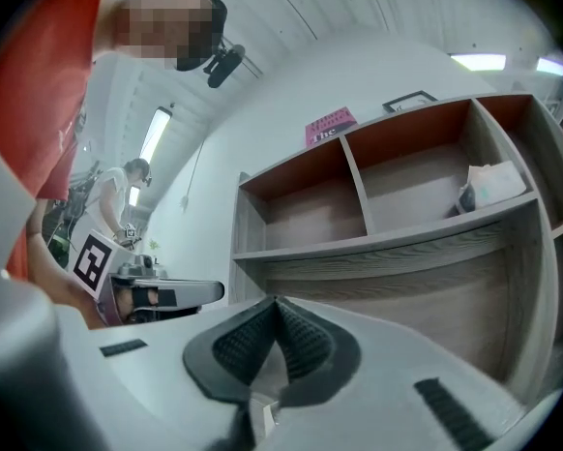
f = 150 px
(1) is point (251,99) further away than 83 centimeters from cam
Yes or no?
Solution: yes
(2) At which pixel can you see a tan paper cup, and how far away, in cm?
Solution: not in the image
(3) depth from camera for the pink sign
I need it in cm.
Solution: 38.7
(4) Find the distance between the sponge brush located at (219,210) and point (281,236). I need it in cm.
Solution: not in the image
